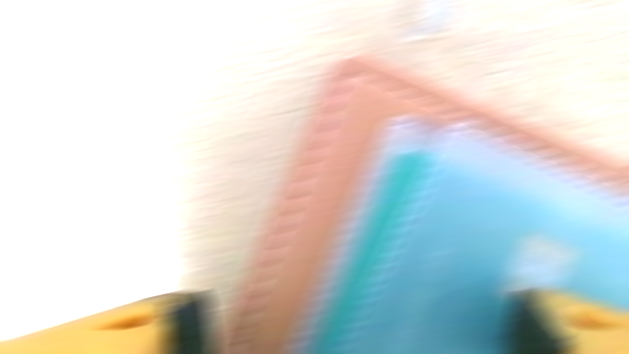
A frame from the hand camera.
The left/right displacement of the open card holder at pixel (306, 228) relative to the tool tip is 0.9 cm left.
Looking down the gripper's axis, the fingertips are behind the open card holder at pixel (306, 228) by 1.2 cm.
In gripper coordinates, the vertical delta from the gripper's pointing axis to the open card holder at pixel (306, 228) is 0.8 cm up.
